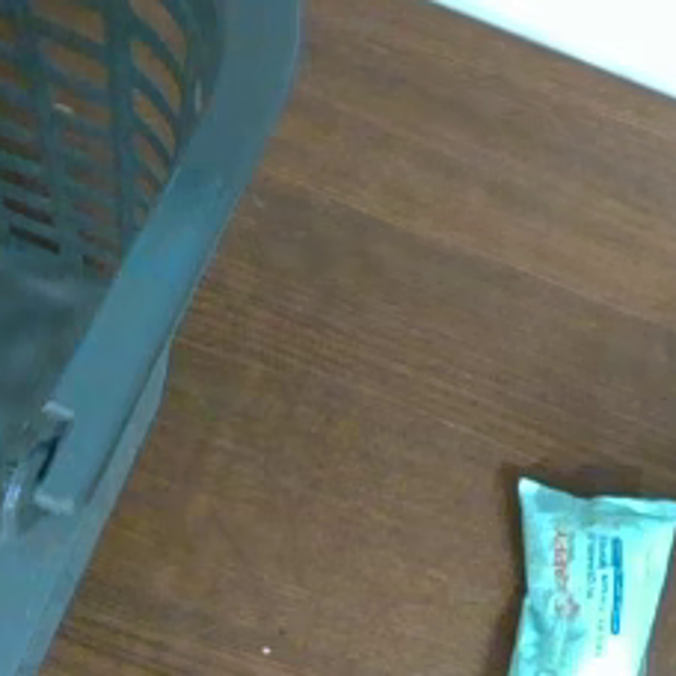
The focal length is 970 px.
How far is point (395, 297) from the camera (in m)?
0.53
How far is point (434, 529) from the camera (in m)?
0.50
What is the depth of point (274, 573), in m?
0.48
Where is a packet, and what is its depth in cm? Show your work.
Pixel: (600, 541)
Opposite edges: (521, 605), (654, 616)
Span in pixels = √((654 − 521)² + (616 − 605)²) = 133 px
True span ≈ 6.7 cm
Depth = focal length × true span ÷ span in pixels = 970 × 6.7 ÷ 133 = 48.9 cm
